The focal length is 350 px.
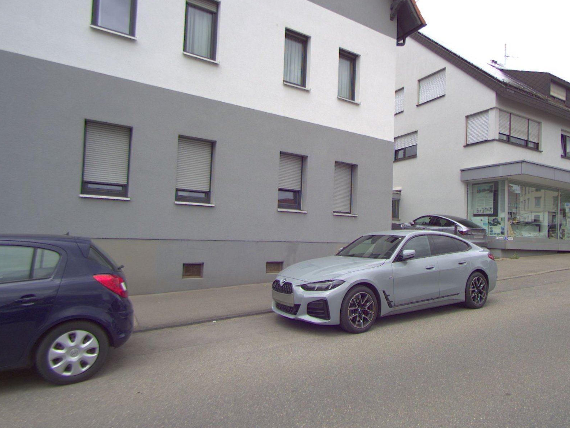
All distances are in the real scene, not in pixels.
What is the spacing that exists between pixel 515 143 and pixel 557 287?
402 inches

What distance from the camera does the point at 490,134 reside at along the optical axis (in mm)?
15284

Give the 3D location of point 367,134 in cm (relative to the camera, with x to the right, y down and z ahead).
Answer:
(253, -234, 1077)

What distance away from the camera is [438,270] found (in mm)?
5979

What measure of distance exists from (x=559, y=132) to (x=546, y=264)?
10.8 metres

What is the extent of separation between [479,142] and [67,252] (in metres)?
16.6

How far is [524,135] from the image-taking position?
53.3ft

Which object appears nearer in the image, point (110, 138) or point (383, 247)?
point (383, 247)

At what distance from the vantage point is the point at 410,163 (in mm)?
19516

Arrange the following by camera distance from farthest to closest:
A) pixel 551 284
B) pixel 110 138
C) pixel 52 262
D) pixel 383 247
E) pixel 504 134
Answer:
pixel 504 134 → pixel 551 284 → pixel 110 138 → pixel 383 247 → pixel 52 262

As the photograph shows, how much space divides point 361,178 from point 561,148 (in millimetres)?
14526

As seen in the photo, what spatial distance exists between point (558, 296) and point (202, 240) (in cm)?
770

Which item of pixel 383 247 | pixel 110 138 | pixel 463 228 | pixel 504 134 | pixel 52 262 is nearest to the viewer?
pixel 52 262

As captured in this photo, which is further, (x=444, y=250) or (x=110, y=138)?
(x=110, y=138)

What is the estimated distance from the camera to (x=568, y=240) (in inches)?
660

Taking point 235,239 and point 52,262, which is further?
point 235,239

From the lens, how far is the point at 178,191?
28.1ft

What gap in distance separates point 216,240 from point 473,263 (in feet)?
18.3

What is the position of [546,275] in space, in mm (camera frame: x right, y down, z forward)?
(7508, 1685, 9668)

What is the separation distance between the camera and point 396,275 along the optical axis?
546cm

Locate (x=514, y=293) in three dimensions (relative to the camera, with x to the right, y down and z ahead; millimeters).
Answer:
(4905, 1644, 7250)

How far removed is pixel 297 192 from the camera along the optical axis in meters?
9.93

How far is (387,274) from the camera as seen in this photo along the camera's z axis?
17.9 ft
